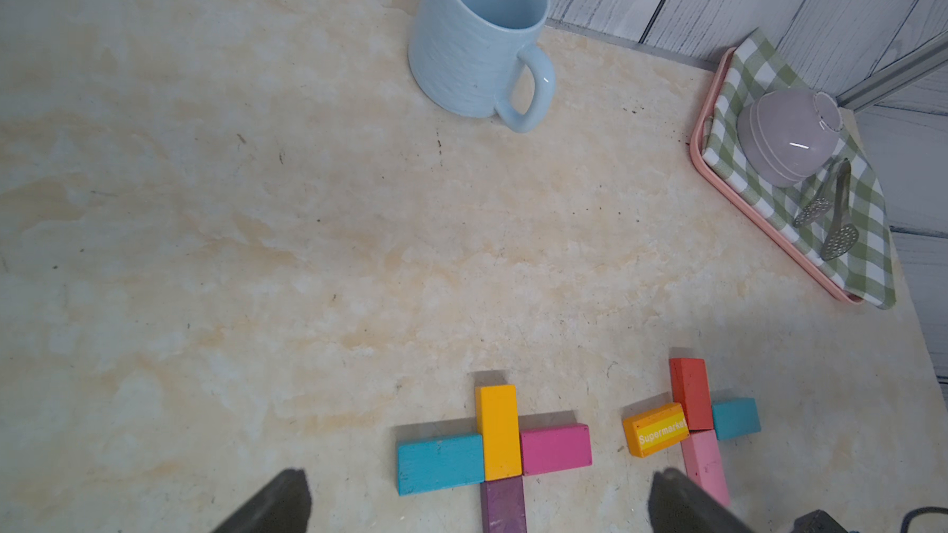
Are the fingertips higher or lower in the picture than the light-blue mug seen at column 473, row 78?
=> lower
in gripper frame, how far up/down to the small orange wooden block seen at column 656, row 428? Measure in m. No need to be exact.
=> down 0.16 metres
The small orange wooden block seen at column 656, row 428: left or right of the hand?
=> right
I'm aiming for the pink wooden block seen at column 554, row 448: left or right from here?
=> right
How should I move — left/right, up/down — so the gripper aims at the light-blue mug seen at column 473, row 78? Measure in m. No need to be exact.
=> right 0.01 metres, up 0.09 metres
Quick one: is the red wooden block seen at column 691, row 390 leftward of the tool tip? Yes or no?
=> no
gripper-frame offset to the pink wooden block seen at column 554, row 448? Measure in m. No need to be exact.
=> right 0.07 metres, down 0.14 metres, forward 0.12 metres
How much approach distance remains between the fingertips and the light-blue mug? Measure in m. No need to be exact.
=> 0.26 metres
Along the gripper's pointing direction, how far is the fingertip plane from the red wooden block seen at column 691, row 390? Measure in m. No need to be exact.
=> 0.18 metres
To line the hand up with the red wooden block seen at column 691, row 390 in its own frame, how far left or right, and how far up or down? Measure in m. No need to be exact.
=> right 0.20 metres, down 0.15 metres
